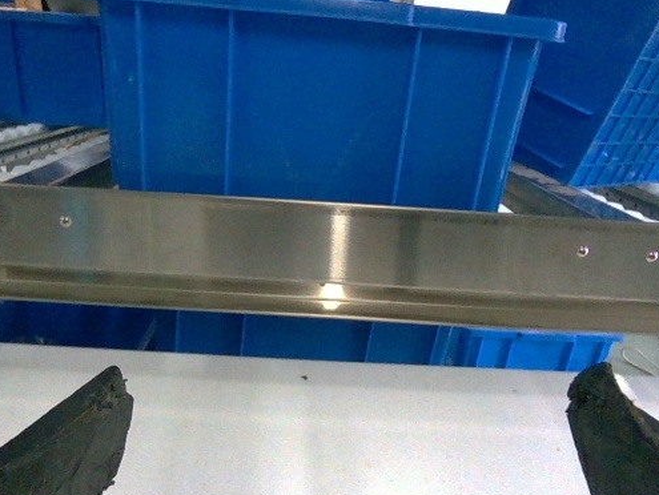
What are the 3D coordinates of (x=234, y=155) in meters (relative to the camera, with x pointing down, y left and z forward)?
(-0.073, 0.075, 0.420)

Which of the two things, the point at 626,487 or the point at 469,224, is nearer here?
the point at 626,487

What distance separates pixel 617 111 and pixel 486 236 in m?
0.345

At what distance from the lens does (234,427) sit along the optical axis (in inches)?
17.28

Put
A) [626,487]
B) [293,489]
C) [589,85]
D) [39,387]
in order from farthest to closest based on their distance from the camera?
[589,85], [39,387], [293,489], [626,487]

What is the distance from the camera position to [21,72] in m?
0.851

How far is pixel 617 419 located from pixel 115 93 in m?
0.400

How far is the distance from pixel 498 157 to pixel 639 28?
11.52 inches

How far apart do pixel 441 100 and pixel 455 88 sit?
0.013 metres

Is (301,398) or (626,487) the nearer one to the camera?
(626,487)

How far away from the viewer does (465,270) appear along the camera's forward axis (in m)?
0.427

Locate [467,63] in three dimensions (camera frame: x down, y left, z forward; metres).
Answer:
(-0.136, -0.101, 0.403)

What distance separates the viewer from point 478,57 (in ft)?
1.321

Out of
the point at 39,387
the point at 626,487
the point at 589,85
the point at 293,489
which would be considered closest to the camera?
the point at 626,487

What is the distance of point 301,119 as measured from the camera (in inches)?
16.36

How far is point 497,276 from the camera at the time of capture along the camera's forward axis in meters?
0.432

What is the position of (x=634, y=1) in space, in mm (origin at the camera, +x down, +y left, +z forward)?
(-259, -320, 585)

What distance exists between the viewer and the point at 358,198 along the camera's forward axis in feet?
1.458

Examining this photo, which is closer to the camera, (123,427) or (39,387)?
(123,427)

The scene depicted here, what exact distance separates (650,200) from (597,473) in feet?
2.489

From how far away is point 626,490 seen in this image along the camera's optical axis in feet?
0.277

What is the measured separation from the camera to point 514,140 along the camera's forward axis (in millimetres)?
443

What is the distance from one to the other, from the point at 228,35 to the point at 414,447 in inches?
13.96
